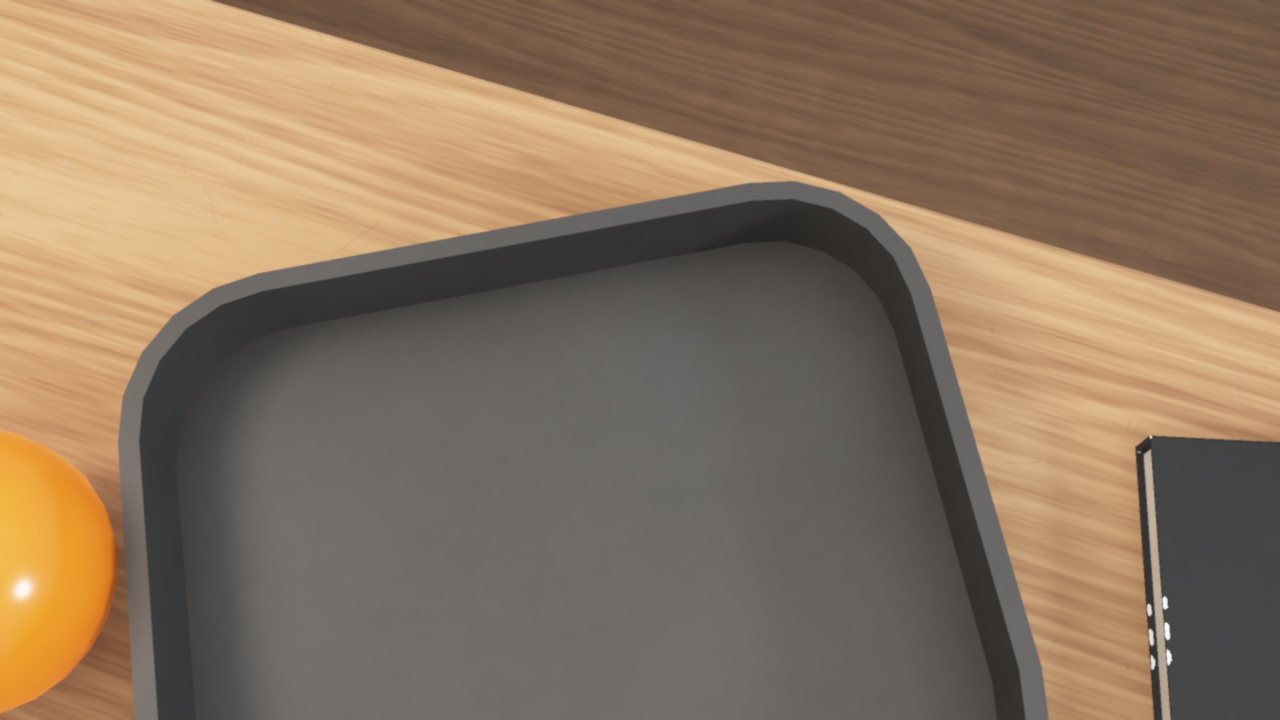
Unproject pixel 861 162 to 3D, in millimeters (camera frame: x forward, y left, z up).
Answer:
(1425, -241, 215)

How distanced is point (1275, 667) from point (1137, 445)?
2.79 inches

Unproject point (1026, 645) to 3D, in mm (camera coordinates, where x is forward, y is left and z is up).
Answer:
(337, -100, -74)

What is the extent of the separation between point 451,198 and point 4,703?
19.3cm

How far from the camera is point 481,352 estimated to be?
39.8 centimetres

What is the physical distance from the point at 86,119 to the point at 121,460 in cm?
13.6

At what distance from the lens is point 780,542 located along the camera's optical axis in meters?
0.377

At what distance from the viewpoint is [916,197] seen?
1.409 metres

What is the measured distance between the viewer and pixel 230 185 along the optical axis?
422 millimetres

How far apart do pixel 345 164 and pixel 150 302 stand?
7.5 cm

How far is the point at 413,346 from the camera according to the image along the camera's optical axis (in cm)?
39.9

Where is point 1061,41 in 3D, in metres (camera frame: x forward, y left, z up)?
(1.472, -0.475, 0.359)

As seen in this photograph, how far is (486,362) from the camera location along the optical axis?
1.302 feet

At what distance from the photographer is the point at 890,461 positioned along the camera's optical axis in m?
0.384

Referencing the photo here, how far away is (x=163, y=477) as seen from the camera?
1.227 ft

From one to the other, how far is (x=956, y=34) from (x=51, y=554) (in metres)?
1.324

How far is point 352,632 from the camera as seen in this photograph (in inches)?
14.58

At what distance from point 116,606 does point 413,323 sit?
118 mm
